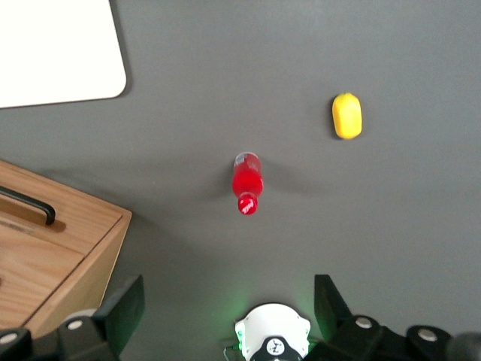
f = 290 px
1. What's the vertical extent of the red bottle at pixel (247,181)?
0.187 m
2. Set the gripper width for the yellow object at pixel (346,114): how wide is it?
0.046 m
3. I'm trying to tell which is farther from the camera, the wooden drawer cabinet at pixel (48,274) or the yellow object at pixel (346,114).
the yellow object
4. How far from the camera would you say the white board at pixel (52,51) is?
0.503 m
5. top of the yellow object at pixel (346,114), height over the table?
0.046 m
